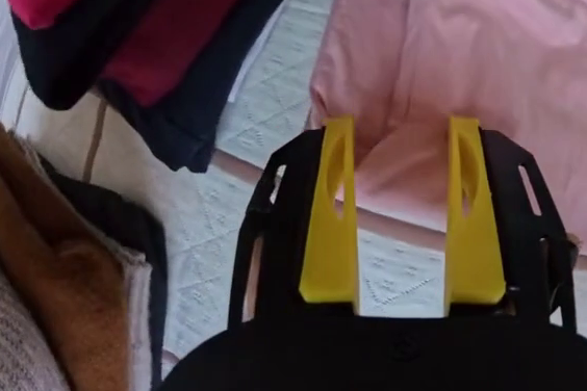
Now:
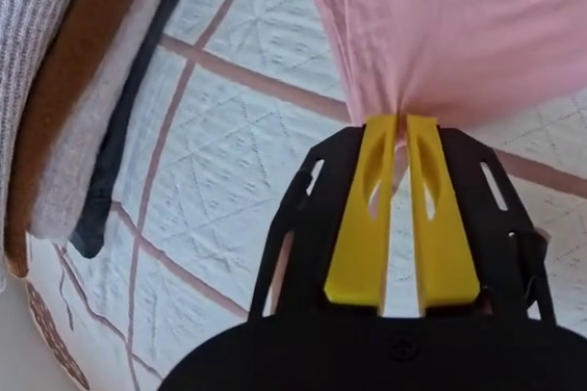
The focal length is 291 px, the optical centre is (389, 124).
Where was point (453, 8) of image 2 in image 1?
hidden
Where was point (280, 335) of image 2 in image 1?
on the gripper
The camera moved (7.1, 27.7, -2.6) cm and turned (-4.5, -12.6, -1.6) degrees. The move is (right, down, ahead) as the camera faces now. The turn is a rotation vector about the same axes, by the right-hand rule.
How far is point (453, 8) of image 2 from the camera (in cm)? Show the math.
Same point in image 1: hidden, so can't triangulate
Depth by eye ≈ 20.3 cm
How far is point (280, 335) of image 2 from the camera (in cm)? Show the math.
Same point in image 1: it moves with the camera, so can't triangulate
Depth by eye ≈ 4.8 cm
